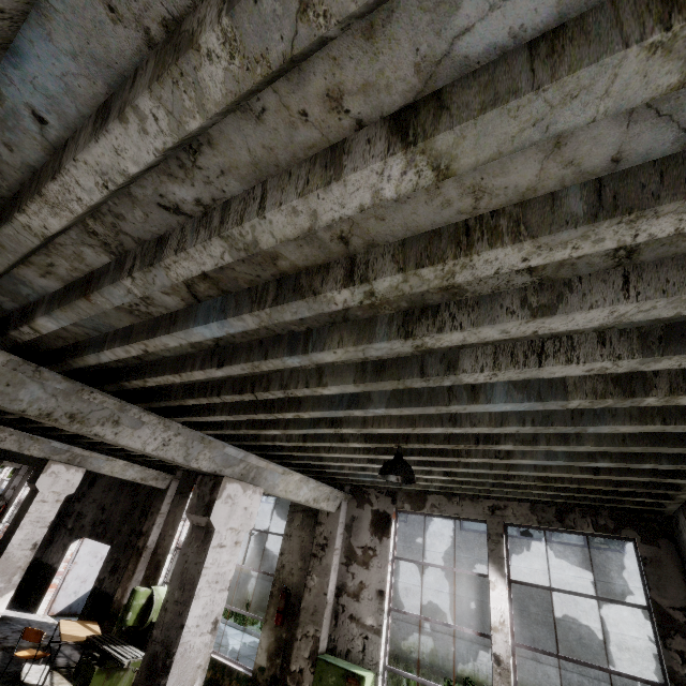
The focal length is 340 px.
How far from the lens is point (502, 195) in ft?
4.46

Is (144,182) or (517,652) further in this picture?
(517,652)

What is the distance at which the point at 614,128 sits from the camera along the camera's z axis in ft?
3.61

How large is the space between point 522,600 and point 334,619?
10.2 m

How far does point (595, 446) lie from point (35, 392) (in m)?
5.14

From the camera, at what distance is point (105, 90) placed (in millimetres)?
1271

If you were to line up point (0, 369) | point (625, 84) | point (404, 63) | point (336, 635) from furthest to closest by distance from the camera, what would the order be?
point (336, 635), point (0, 369), point (404, 63), point (625, 84)

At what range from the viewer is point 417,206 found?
1464 mm

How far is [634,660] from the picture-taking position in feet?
34.6

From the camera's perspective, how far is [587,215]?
4.03 feet

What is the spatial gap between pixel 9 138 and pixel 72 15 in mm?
769

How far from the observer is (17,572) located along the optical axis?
718 centimetres

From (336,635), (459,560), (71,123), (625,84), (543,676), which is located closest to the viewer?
(625,84)

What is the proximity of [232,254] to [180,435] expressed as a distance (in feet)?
11.3

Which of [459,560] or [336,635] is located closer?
[336,635]

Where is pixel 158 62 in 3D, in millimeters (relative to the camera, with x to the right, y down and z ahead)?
(-583, -884, 1082)

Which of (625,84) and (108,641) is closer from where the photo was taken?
(625,84)

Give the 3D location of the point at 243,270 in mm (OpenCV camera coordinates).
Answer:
(-586, -428, 2027)

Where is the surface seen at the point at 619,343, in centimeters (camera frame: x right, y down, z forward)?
(153, 0, 190)

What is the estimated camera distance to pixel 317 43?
3.15 feet

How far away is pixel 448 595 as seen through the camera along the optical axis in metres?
13.7

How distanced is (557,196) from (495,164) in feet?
0.90

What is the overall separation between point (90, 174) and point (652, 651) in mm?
17114
